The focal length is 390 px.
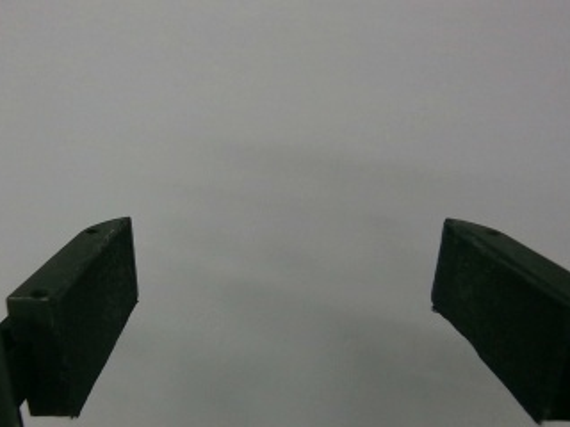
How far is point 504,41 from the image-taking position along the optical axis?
0.23 metres

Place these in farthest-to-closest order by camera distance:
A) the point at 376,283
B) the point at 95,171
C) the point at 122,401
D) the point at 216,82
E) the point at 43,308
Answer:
the point at 216,82 > the point at 95,171 > the point at 376,283 > the point at 122,401 > the point at 43,308

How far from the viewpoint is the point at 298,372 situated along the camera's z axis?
118mm

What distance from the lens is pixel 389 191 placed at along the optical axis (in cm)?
16.1

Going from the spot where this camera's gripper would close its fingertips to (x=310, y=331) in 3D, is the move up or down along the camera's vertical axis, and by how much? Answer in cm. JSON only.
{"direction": "down", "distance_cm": 2.9}

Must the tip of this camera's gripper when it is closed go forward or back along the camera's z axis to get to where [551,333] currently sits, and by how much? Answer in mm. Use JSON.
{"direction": "back", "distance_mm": 43}

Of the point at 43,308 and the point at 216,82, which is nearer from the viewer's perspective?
the point at 43,308

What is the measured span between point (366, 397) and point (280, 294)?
40 millimetres

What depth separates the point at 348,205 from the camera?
6.11 inches

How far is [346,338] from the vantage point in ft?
0.41

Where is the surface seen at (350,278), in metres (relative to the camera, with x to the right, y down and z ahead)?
(0.022, 0.023, 0.137)

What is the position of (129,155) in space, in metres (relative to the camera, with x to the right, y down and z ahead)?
(-0.069, -0.026, 0.165)

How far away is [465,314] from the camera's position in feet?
0.29

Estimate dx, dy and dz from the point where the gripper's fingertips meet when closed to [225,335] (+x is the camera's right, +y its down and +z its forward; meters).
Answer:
(-0.018, 0.031, 0.010)

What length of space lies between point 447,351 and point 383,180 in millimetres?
70

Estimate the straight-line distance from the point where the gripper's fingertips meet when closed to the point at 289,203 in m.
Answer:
0.04

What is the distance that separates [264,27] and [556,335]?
216 millimetres

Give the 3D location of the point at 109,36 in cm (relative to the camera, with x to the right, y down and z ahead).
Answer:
(-10.4, -10.5, 22.0)

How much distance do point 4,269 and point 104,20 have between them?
17.3cm

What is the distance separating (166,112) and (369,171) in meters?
0.10

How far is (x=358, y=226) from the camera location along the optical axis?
15.0cm

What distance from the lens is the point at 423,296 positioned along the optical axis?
0.14 meters

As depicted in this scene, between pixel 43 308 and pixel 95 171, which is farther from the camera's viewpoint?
pixel 95 171

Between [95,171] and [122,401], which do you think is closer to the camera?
[122,401]

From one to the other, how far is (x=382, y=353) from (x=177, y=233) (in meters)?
0.08

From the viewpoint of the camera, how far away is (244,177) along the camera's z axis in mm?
161

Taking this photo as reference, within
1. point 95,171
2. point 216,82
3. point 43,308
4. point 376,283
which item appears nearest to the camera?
point 43,308
